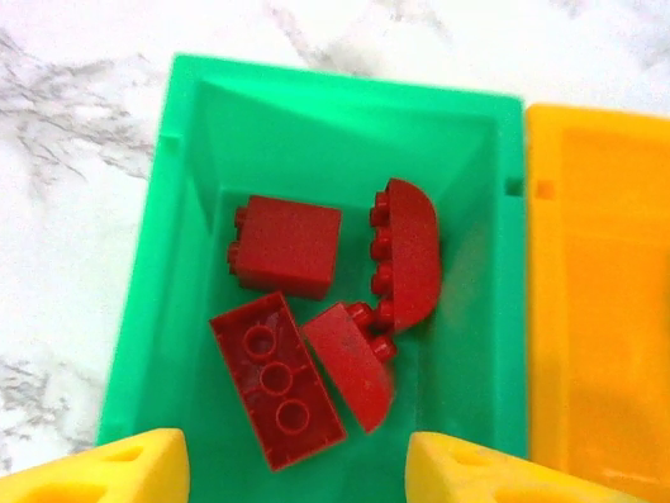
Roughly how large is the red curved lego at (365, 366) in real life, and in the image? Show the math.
Physical size ≈ 4.2 cm
Edge pixels: (329, 309), (390, 404)
Size in the image = sqrt((390 - 329)^2 + (404 - 309)^2) = 113 px
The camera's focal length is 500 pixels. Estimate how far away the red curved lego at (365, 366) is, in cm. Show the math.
Distance = focal length * physical size / size in the image = 500 * 4.2 / 113 = 18.6 cm
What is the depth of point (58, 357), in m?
0.22
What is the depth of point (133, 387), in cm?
14.0
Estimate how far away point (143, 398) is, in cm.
14.3
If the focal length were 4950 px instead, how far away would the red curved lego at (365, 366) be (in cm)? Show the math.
Distance = focal length * physical size / size in the image = 4950 * 4.2 / 113 = 184.0 cm
